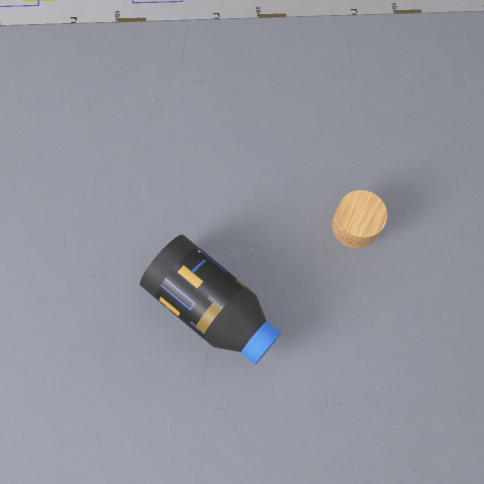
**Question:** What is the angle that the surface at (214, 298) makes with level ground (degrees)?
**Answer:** 5

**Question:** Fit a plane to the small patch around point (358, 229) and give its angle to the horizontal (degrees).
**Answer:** 1

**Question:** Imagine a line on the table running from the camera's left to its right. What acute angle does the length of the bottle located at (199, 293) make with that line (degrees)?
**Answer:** 40

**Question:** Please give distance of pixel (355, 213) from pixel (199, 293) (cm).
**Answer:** 14

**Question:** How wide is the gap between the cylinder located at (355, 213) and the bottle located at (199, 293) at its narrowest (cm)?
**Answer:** 8

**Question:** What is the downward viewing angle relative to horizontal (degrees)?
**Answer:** 72

